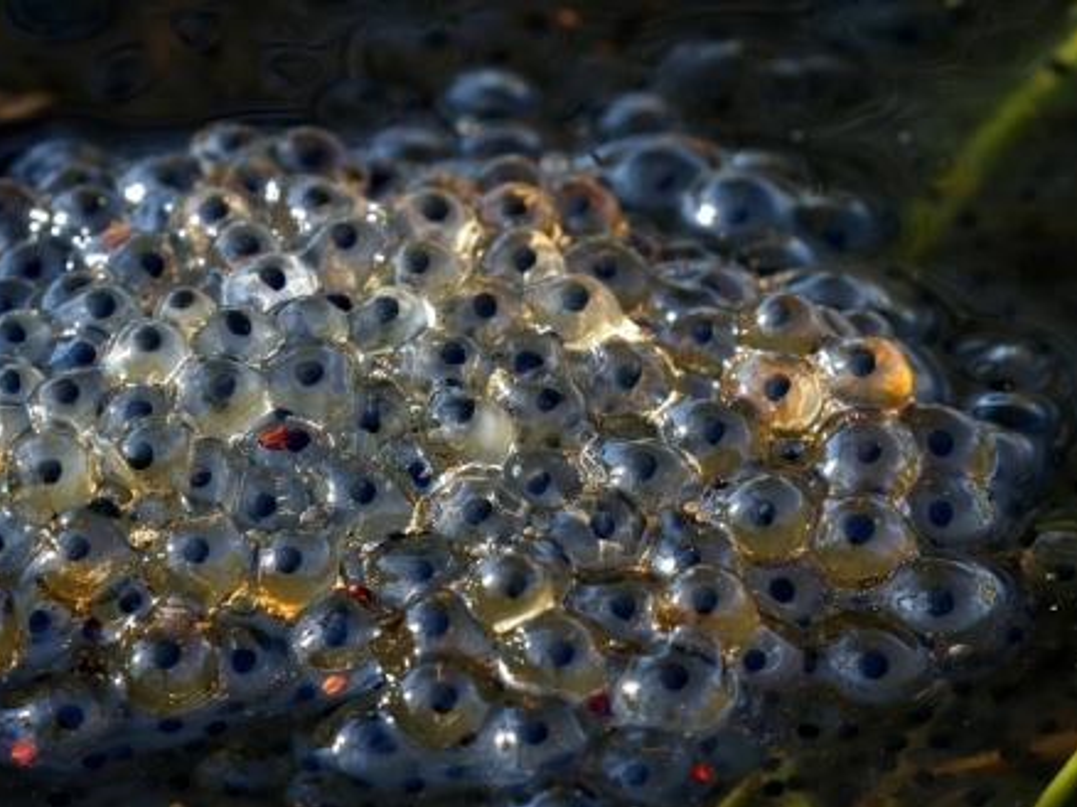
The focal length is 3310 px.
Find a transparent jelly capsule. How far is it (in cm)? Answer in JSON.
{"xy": [955, 606], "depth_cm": 23.0}
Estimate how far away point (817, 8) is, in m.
0.275
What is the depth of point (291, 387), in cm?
23.0
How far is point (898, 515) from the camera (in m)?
0.231
